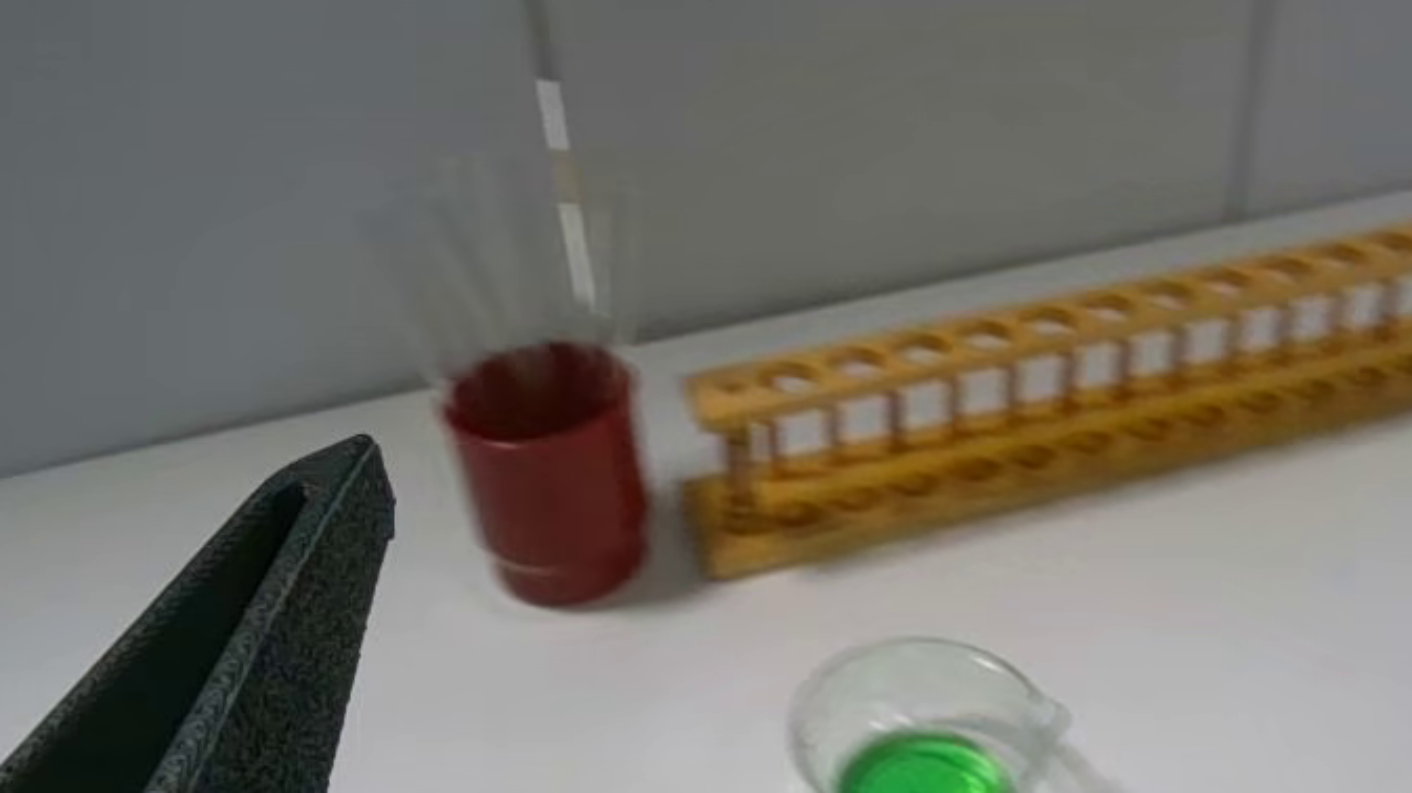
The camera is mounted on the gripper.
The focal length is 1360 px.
Q1. Teleop here, how wide is the red cup so I can set the jaws?
A1. Approximately 2.7 in.

Q2. The red cup: how long?
A2. Approximately 4.3 in.

